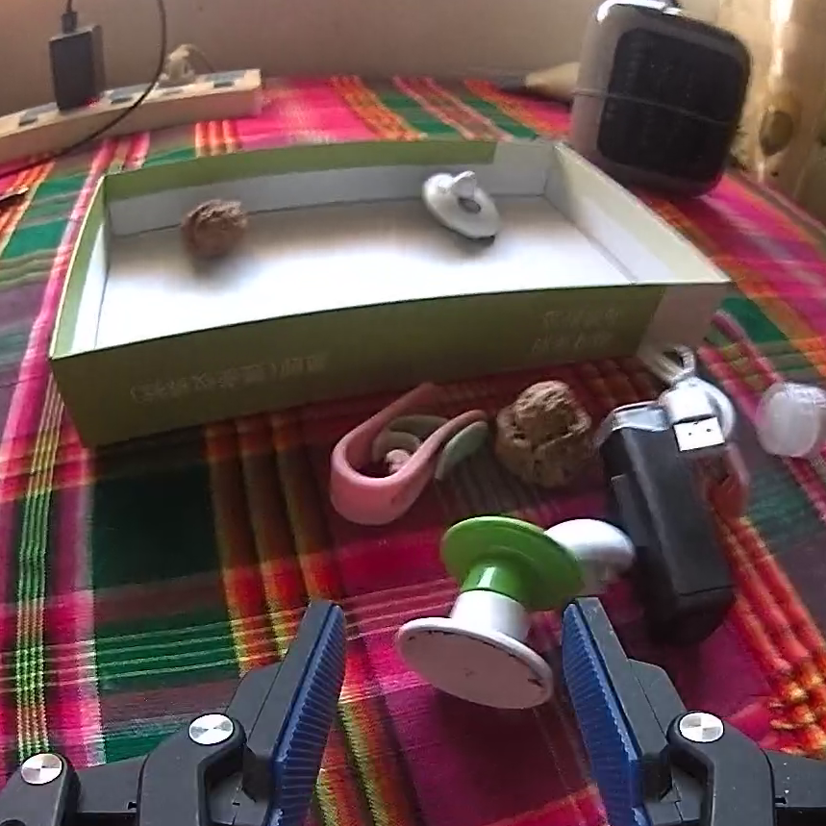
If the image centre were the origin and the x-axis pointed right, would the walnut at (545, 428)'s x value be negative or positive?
positive

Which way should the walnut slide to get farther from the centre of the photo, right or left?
right

